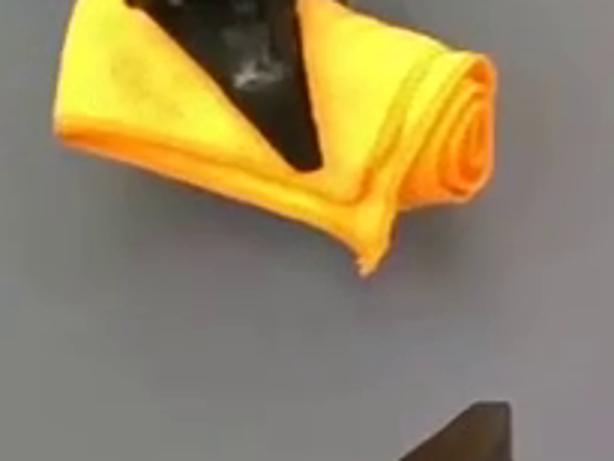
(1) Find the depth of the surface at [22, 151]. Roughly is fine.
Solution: 444 mm
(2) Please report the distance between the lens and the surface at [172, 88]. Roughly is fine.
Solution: 343 mm
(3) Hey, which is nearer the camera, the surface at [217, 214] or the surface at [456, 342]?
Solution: the surface at [456, 342]
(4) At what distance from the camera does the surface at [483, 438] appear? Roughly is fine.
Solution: 92 mm
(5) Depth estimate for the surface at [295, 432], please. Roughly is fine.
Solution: 332 mm
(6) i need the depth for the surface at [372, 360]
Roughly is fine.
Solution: 345 mm
